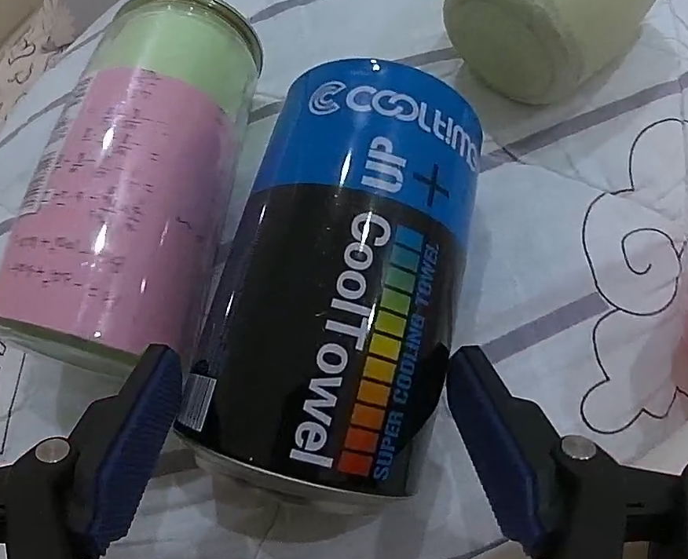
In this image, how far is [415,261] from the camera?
113mm

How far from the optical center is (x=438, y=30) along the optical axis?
20.4cm

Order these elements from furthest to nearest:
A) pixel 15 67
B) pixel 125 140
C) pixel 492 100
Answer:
pixel 15 67, pixel 492 100, pixel 125 140

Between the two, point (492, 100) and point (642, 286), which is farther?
point (492, 100)

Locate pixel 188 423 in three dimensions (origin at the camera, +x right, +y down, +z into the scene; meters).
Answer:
(-0.035, 0.034, 0.104)

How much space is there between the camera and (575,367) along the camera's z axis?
0.143 m

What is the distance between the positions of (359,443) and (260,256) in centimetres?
4.8

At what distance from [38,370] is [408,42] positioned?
0.215 meters

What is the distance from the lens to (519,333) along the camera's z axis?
0.150 metres

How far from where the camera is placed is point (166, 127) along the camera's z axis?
13.0 centimetres

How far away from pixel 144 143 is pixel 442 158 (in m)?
0.083

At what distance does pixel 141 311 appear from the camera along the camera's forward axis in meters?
0.116

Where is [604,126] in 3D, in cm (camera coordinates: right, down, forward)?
(10.8, -6.0, 17.2)

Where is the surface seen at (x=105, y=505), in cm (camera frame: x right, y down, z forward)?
(-3.8, 3.9, 6.7)

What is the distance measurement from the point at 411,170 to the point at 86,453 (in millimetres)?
95

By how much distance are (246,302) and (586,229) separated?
0.121m

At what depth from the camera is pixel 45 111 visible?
0.736 ft

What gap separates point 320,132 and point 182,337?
0.222 ft

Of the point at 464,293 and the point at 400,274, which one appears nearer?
the point at 400,274

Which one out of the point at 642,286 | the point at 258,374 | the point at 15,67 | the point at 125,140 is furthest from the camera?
the point at 15,67

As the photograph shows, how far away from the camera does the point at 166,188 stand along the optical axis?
0.416 ft

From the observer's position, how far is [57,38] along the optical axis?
0.933 m

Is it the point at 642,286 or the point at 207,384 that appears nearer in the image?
the point at 207,384
